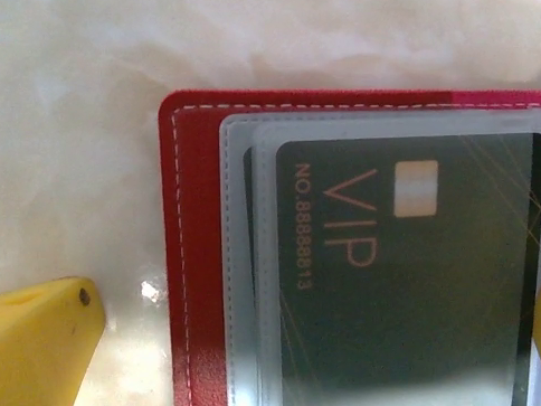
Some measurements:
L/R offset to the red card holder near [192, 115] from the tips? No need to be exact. 1 inch to the left.
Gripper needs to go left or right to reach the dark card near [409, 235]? My answer: right.
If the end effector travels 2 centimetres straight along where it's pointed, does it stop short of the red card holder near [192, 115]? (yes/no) no
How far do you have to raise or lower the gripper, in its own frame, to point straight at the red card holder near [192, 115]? Move 4.0 centimetres up.
